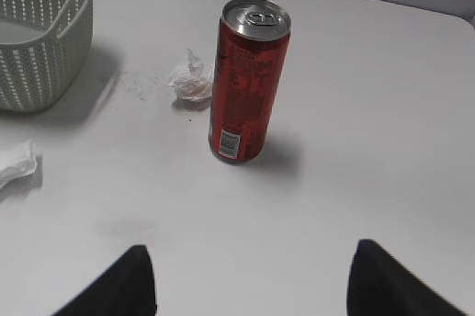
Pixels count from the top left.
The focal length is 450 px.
With 80 cm more along my pointing direction, would I still be short of the tissue located at column 190, row 78?
No

You're looking through the wrist camera. How would you move to aim straight at the basket located at column 28, row 46? Round it. Use a full sentence.
Depth aside, aligning with the basket located at column 28, row 46 needs a move of 17 cm to the left and 3 cm up.

Camera view: the tissue located at column 190, row 78 left or right of the gripper? Use a full sentence.
Relative to my fingers, the tissue located at column 190, row 78 is on my left.

whats the distance to the can located at column 254, row 26 from the gripper fingers
Round it. Use a full sentence.
Measured at the fingertips, my distance to the can located at column 254, row 26 is 26 cm.

